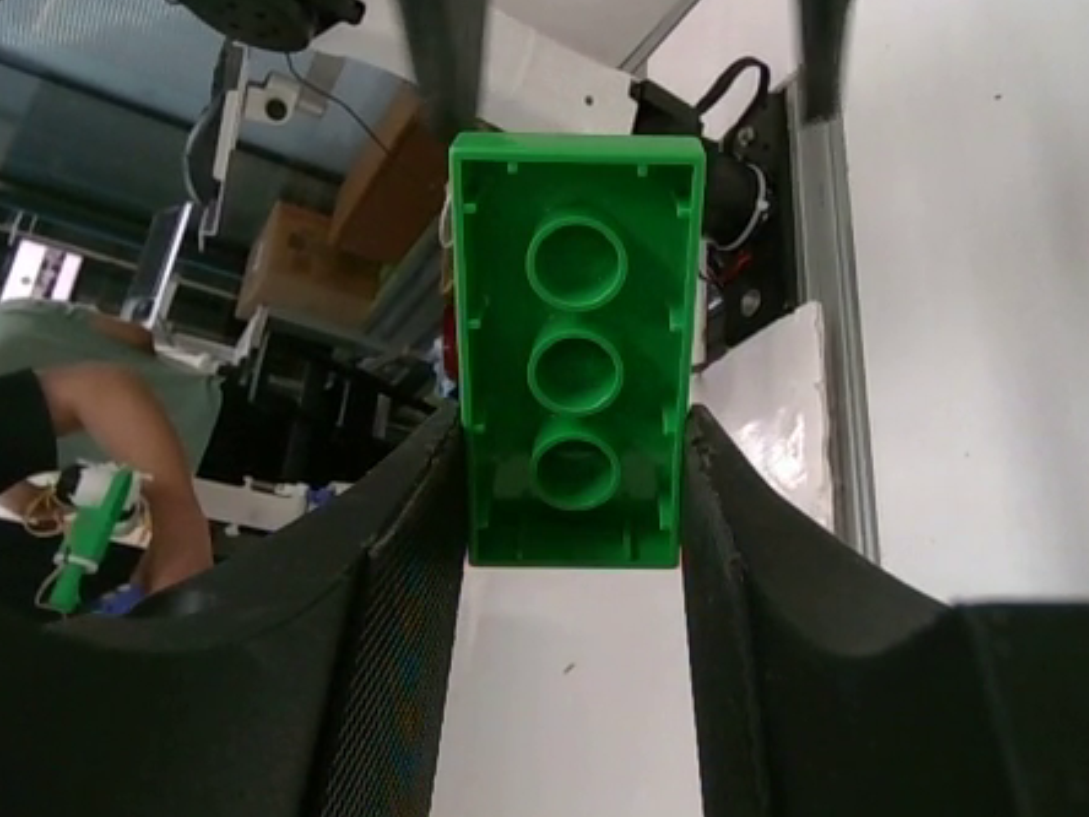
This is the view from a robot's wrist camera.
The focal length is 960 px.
<question>What's the green lego brick's width in centimetres? A rough figure will do. Reply in plain English.</question>
<answer>The green lego brick has a width of 3 cm.</answer>
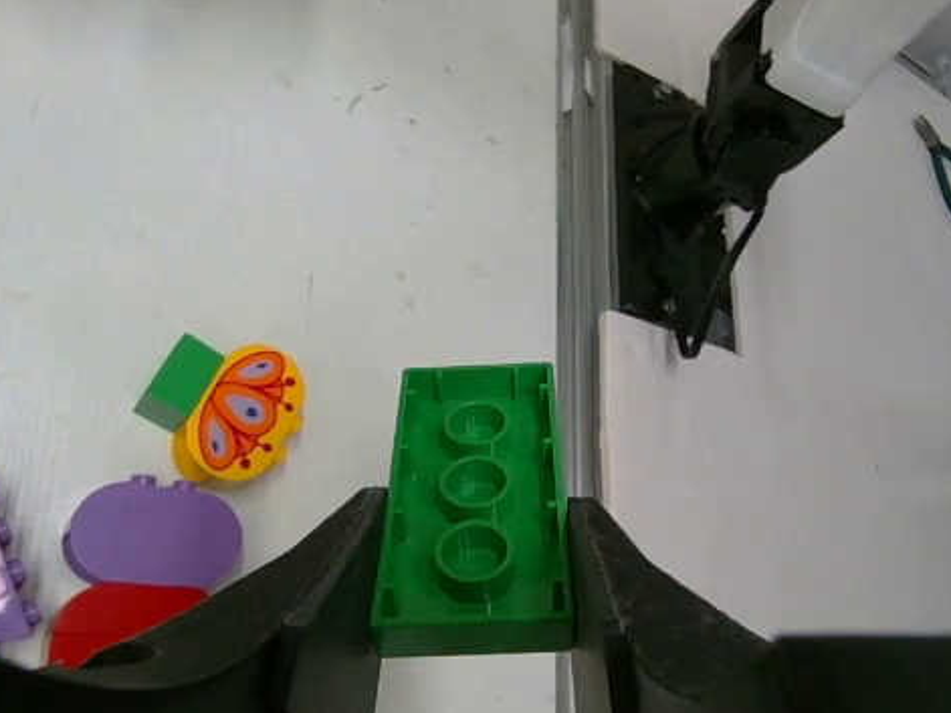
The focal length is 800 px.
<question>What's the small green block's width in centimetres? A rough figure will do. Reply in plain English.</question>
<answer>The small green block has a width of 2 cm.</answer>
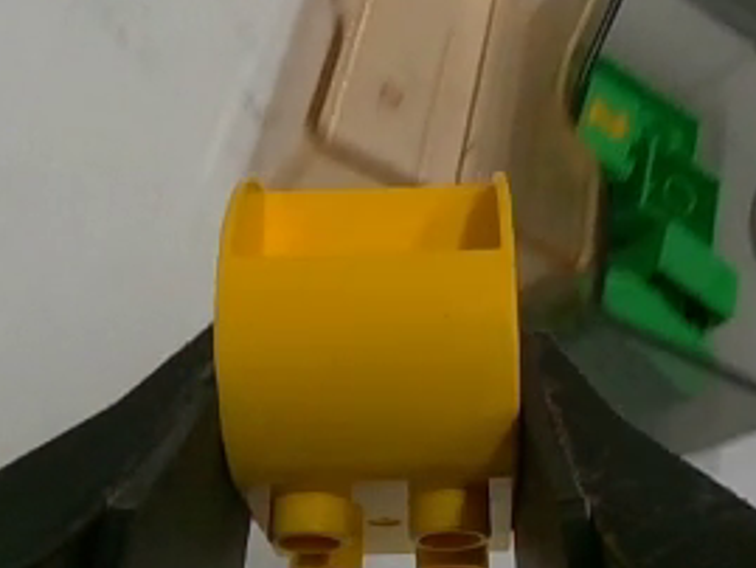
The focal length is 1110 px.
<question>What's the yellow lego's width in centimetres? A rough figure will do. Reply in plain English.</question>
<answer>The yellow lego has a width of 3 cm.</answer>
